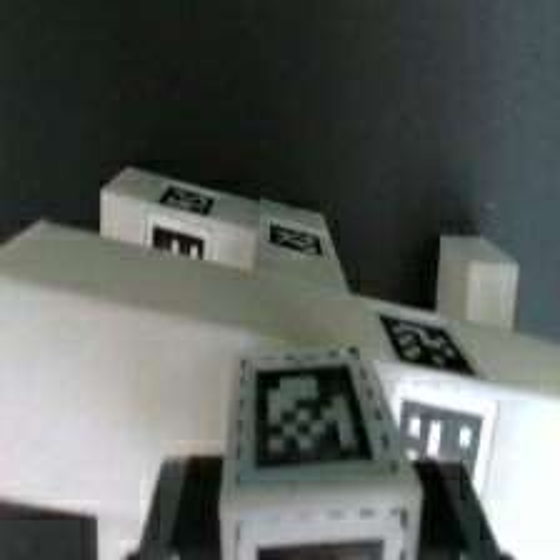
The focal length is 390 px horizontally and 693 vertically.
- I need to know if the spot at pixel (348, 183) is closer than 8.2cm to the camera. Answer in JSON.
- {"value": false}
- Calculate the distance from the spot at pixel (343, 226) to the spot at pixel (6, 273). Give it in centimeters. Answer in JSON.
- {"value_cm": 13.5}
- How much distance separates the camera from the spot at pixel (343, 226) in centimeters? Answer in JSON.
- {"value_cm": 18.9}
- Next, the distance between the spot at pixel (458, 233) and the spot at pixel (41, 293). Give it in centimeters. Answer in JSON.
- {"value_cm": 17.2}
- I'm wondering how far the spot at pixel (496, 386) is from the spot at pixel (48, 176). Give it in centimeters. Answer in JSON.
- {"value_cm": 18.7}
